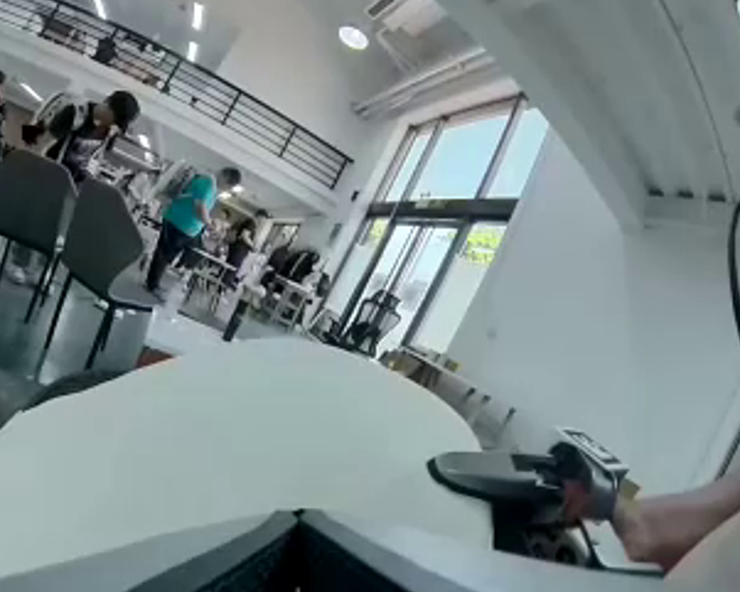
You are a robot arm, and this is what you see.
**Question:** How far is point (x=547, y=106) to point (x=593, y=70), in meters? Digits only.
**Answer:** 0.4

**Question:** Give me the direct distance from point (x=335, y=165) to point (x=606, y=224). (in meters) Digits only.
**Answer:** 5.1

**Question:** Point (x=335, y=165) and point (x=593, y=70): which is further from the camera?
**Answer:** point (x=335, y=165)

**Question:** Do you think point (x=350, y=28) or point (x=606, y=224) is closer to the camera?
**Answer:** point (x=606, y=224)

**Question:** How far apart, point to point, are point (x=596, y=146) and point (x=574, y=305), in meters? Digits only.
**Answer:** 1.2

